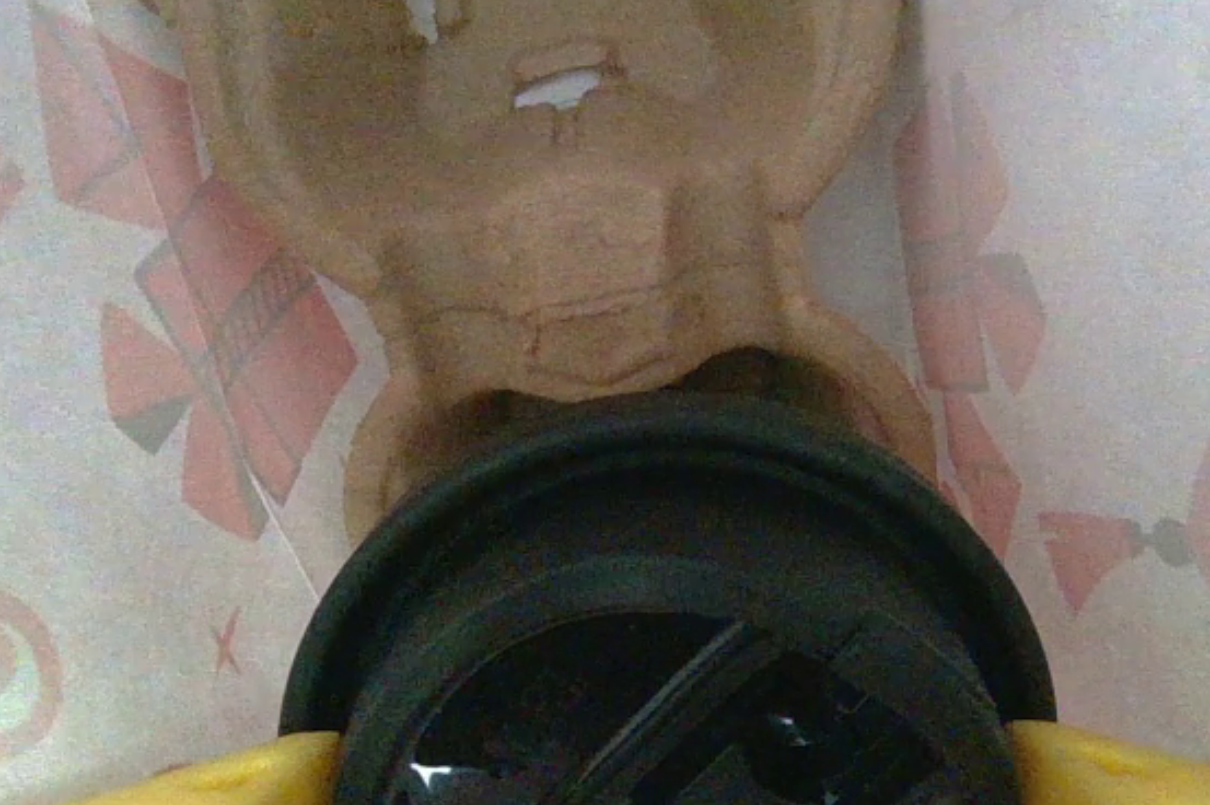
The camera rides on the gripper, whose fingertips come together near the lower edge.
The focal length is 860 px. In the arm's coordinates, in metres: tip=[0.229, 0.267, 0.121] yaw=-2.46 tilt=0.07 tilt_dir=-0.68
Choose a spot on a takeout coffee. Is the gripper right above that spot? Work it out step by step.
Takeout coffee: at (664, 582)
Going straight down, the gripper lands at: (675, 772)
Offset right in the picture ≈ -0.001 m
Offset up in the picture ≈ 0.029 m
Picture right, in the arm's axes = (cos(yaw), sin(yaw)) = (cos(-2.46), sin(-2.46)) = (-0.777, -0.630)
Picture up, in the arm's axes = (-sin(yaw), cos(yaw)) = (0.630, -0.777)
Move = offset right × picture right + offset up × picture up = -0.001 × (-0.777, -0.630) + 0.029 × (0.630, -0.777) = (0.019, -0.022) m
New position = tip + move = (0.229, 0.267) + (0.019, -0.022) = (0.248, 0.245) m
Distance to move = √(0.019² + (-0.022)²) = 0.029 m
Lined up (within 0.02 m)? 0.029 ≥ 0.02, so no
